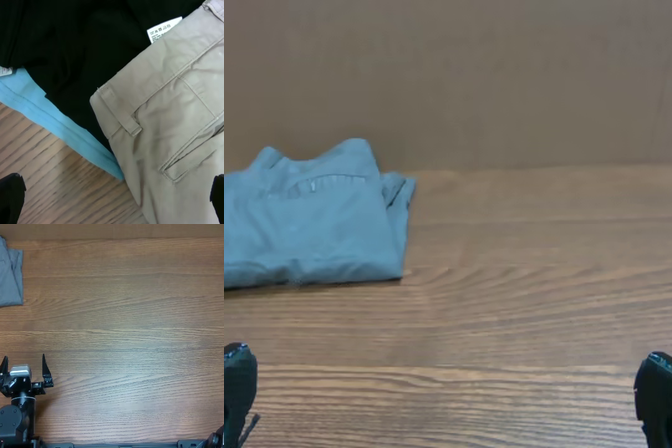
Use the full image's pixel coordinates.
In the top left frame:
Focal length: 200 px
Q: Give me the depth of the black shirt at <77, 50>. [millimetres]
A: Approximately 190 millimetres
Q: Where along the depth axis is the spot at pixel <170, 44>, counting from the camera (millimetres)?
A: Approximately 187 millimetres
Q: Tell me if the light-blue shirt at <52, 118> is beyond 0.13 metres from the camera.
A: Yes
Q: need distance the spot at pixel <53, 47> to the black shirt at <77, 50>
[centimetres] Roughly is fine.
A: Approximately 2 centimetres
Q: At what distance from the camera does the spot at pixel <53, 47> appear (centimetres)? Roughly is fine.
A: Approximately 18 centimetres
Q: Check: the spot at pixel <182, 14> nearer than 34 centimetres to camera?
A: Yes
